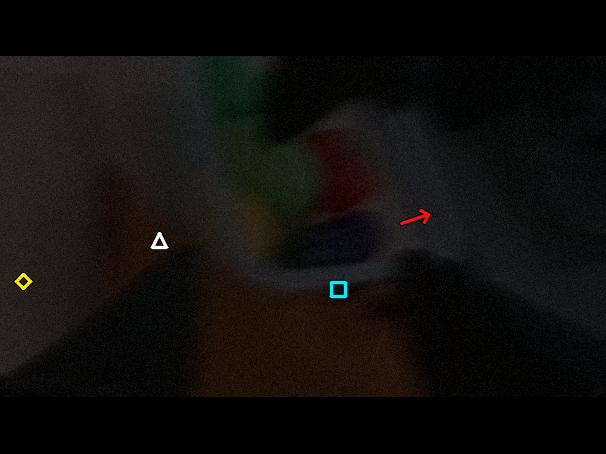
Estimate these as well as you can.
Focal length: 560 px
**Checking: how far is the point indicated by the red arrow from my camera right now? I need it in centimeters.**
35.7 cm

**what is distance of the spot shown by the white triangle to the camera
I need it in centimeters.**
23.5 cm

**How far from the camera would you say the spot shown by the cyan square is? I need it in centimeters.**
31.7 cm

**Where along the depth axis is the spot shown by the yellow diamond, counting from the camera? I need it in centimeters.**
23.5 cm

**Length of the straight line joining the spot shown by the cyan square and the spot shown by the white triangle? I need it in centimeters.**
11.7 cm

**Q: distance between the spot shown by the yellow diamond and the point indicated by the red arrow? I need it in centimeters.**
23.5 cm

